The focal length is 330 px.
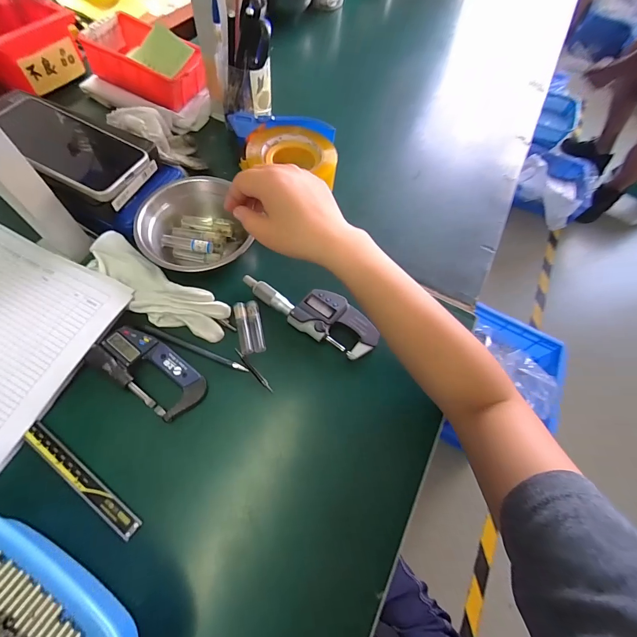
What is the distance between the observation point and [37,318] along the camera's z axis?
33.2cm

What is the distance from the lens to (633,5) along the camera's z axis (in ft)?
4.58

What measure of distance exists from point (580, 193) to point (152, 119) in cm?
150.0

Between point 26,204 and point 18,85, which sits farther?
point 18,85

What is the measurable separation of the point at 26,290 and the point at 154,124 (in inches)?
9.65

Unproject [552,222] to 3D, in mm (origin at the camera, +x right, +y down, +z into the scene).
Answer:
(842, -344, 1196)

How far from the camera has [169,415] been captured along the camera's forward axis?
0.31m

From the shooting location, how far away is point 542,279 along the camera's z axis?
4.042ft

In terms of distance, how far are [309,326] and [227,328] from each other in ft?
0.30

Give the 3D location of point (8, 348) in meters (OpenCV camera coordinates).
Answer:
(-0.295, 0.029, 0.317)

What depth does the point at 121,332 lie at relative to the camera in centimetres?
33.5

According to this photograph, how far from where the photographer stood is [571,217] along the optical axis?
4.168 feet

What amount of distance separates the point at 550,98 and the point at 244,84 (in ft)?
5.14

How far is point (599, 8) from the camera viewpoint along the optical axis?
1.50 m

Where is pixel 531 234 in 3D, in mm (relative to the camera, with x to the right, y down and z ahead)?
(807, -318, 1259)

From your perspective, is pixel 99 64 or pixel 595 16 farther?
pixel 595 16

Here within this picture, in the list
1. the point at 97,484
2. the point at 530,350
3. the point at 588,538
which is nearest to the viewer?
the point at 588,538

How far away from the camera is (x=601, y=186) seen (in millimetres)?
1256

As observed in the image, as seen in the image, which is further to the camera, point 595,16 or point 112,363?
point 595,16

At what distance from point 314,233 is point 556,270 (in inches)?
81.26

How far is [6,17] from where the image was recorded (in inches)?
20.16

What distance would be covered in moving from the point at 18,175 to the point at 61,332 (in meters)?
0.14

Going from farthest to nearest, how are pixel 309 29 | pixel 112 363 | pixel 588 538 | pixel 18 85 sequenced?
pixel 309 29 > pixel 18 85 > pixel 112 363 > pixel 588 538
